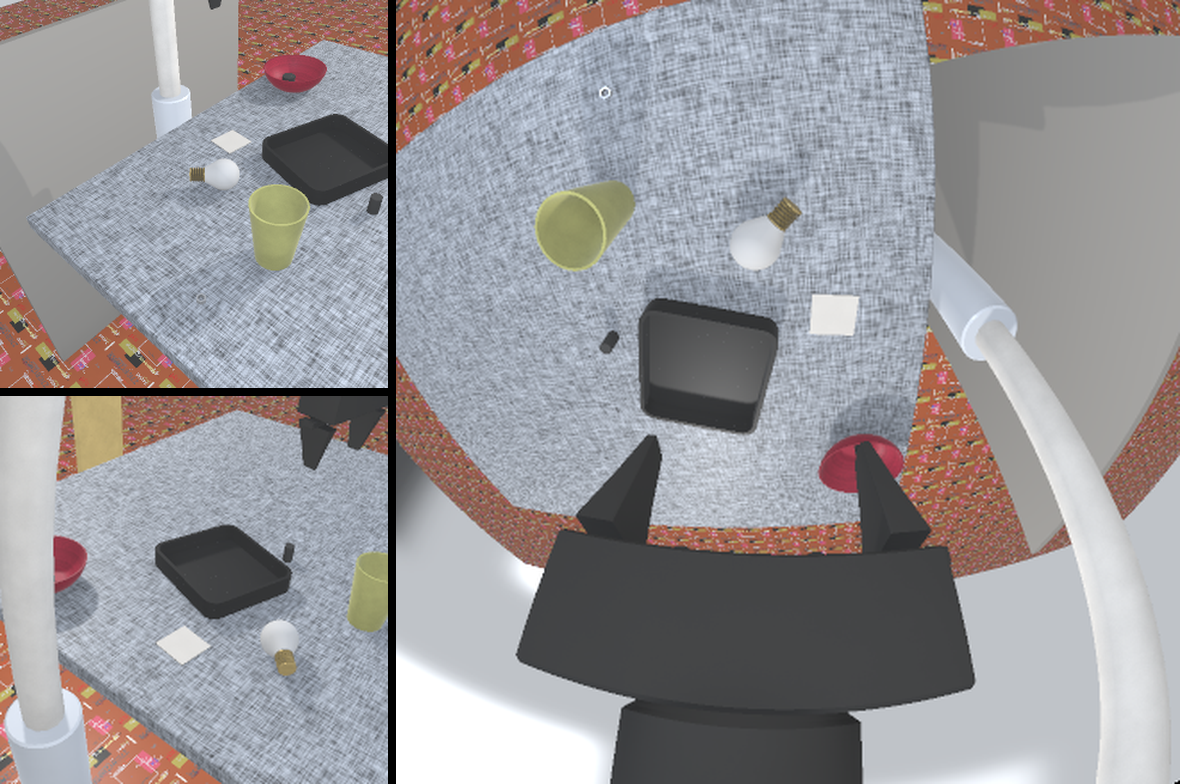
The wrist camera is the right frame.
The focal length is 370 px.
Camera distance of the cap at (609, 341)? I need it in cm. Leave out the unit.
45
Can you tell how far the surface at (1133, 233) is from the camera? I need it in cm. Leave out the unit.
32
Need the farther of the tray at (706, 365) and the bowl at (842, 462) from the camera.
bowl
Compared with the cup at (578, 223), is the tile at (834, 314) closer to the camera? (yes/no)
No.
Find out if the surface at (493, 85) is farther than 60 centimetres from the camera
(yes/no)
No.
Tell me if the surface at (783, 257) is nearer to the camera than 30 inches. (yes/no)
Yes.
